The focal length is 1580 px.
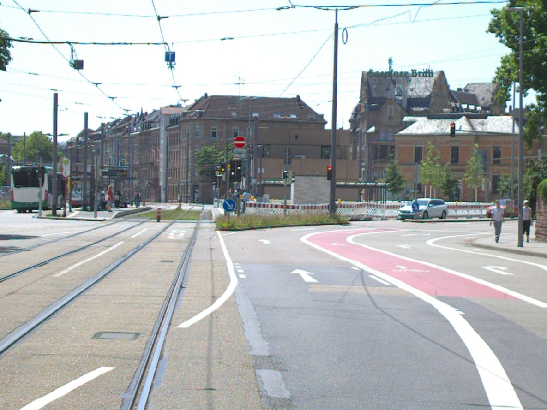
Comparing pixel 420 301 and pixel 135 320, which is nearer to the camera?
pixel 135 320

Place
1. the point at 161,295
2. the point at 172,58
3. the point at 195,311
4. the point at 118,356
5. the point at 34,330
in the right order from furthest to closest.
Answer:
1. the point at 172,58
2. the point at 161,295
3. the point at 195,311
4. the point at 34,330
5. the point at 118,356

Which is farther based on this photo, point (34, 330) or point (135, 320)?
point (135, 320)

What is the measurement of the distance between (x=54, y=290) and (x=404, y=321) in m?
5.73

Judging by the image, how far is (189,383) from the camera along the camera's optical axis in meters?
12.5

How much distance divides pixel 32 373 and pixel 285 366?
7.91 feet

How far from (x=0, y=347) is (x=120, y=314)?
409 centimetres

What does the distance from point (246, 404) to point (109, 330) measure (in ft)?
18.9

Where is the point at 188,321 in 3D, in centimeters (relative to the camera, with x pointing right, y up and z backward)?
(-98, -134, -1836)

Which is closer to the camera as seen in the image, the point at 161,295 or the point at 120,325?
the point at 120,325

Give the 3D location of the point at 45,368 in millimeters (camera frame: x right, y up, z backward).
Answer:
(-1903, -1357, -13191)

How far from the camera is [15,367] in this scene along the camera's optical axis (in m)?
13.3

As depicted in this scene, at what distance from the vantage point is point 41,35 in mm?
49403

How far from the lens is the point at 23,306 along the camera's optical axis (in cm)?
2010

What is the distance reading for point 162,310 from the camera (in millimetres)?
19884

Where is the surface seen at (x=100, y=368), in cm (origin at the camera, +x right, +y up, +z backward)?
(-145, -137, -1333)

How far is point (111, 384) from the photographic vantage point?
1227 cm

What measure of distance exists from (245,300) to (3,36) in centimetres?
3725

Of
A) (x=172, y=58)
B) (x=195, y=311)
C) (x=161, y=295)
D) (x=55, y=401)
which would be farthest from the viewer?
(x=172, y=58)

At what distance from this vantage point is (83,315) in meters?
19.0

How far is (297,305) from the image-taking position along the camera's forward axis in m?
22.2

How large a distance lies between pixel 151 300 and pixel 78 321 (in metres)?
3.80

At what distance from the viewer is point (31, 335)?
54.1 feet
